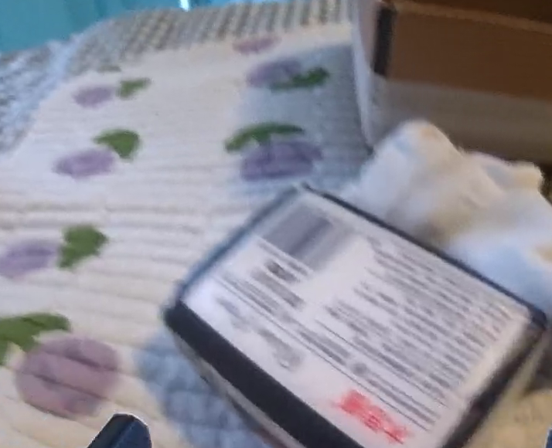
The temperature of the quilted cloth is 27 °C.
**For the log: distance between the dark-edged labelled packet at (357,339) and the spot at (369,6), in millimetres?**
178

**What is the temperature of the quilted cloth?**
The quilted cloth is at 27 °C.

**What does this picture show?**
A blurry close view shows a labelled rectangular package lying on a quilted cloth with a purple and green pattern, near an open box.

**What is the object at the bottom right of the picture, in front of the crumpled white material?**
It is a dark-edged rectangular package with a white printed label.

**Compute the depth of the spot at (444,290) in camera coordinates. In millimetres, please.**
142

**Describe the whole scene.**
A dark-edged package with a white printed label and some red markings lies on a pale quilted cloth decorated with purple and green shapes. Behind it are some crumpled white material and an open box that is white outside and brown inside. A patch of turquoise shows at the top left, and the image is somewhat blurred.

